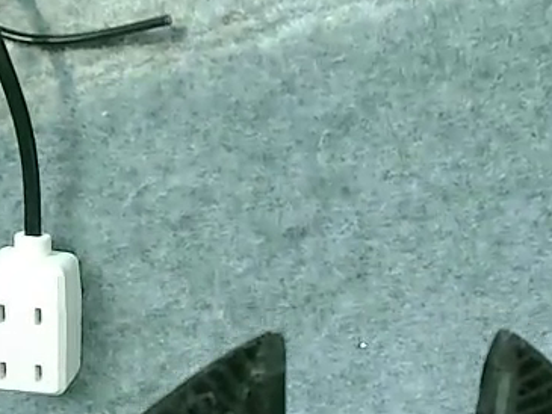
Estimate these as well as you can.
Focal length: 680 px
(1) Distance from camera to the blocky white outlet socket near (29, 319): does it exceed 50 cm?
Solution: no
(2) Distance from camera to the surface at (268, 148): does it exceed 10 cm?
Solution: yes
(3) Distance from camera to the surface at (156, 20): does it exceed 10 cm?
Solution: yes
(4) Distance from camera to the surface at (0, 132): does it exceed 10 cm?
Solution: yes
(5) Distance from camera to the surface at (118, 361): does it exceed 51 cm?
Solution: no
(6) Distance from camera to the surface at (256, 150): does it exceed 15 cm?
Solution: yes
